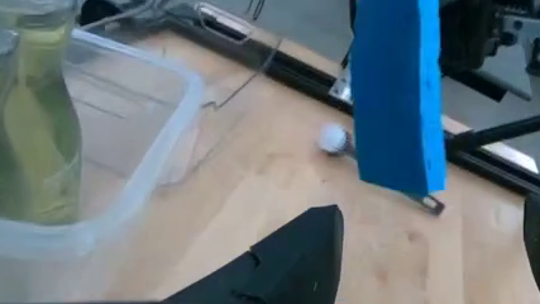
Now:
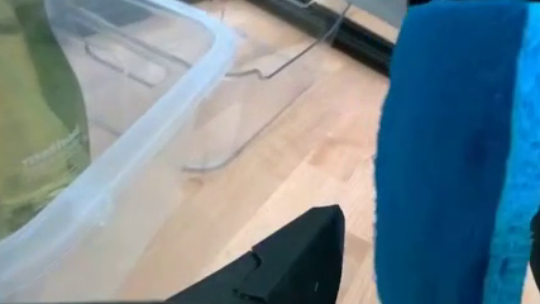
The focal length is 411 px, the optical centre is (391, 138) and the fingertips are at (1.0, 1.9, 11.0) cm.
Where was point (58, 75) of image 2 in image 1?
[64, 117]
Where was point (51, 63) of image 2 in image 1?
[57, 107]
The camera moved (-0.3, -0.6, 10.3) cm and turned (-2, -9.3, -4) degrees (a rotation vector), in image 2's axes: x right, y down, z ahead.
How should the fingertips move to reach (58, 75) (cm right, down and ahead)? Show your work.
In image 1: (64, 117)
Lens distortion: small
Corrected for the turn = (64, 117) rotated by (2, 9.3, 4) degrees = (163, 87)
Disparity in x = 163 - 58 = 105 px
Pixels from centre = 163 - 391 = -228 px
Depth = (focal length · move right - pixels from centre · move ahead) / disparity = (411 · (-0.3) - (-228) · 10.3) / 105 = (-123.3 - (-2348.4)) / 105 = 2225.1 / 105 = 21.2 cm
Right of the camera ≈ -17.4 cm
Down from the camera ≈ -3.3 cm
Offset = (right, down, depth) - fingertips = (-17.4, -3.3, 21.2) - (1.0, 1.9, 11.0) = (-18.4, -5.2, 10.2) cm
Between the fingers? no
